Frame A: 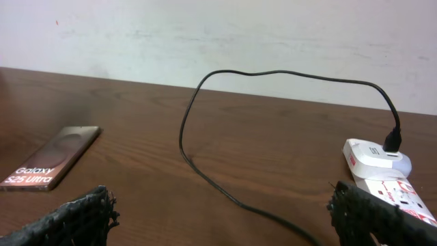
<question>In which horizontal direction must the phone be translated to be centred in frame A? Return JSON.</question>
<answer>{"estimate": "right"}</answer>
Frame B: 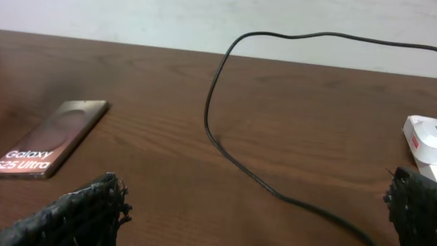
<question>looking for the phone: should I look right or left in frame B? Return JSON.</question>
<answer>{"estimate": "left"}</answer>
